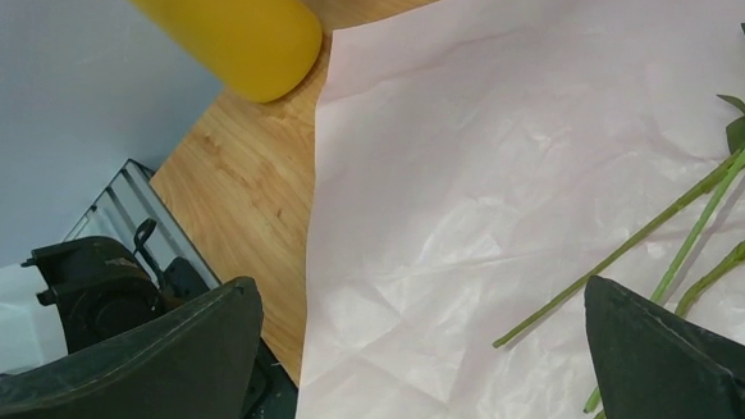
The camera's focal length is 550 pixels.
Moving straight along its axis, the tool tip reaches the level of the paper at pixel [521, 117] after 25.9 cm.
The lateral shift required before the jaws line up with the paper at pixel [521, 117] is 8.2 cm right.
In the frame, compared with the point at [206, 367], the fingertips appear higher.
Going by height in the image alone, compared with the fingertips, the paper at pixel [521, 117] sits higher.
